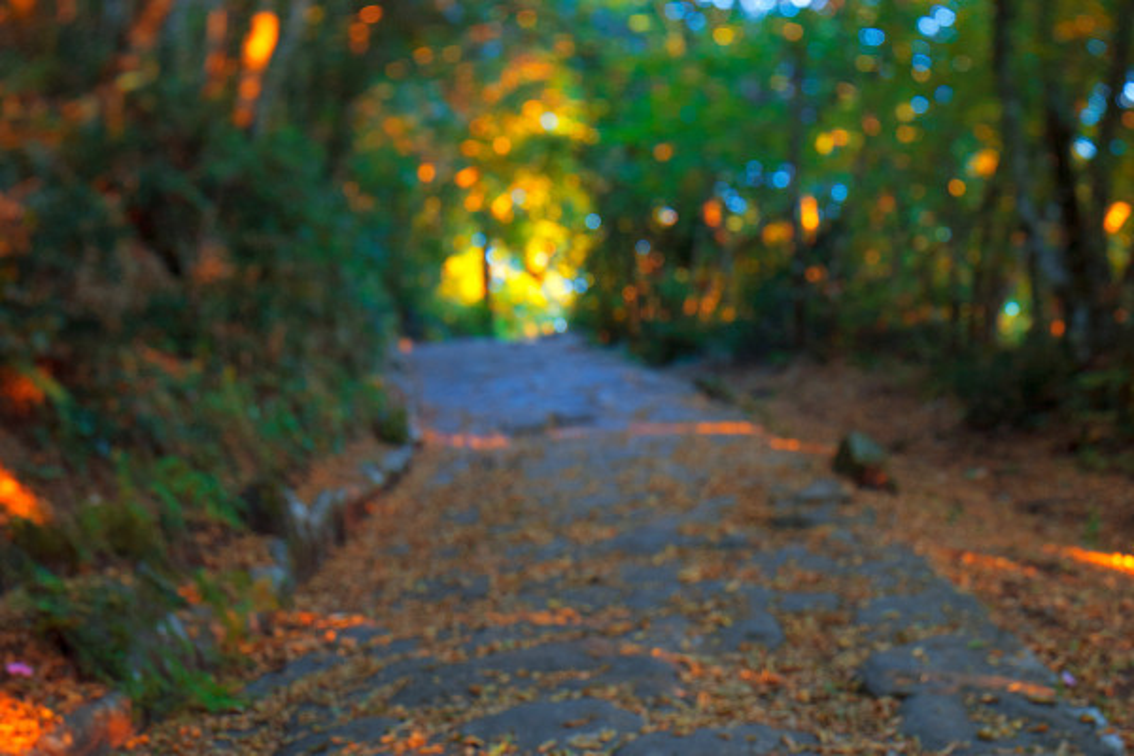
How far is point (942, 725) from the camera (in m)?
3.064
